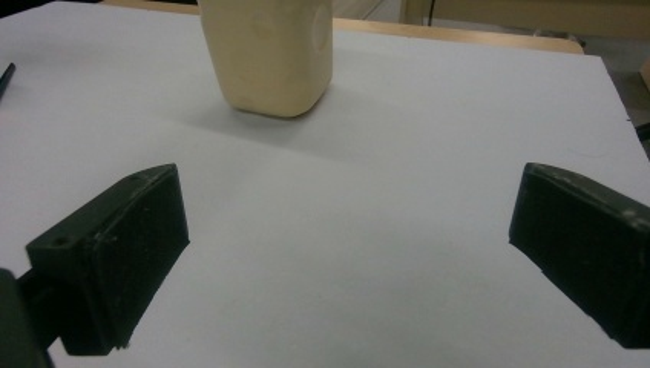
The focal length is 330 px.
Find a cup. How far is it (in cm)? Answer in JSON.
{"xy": [267, 52], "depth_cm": 23.7}
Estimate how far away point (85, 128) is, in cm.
28.7
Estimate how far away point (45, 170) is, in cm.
24.7
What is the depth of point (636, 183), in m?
0.210
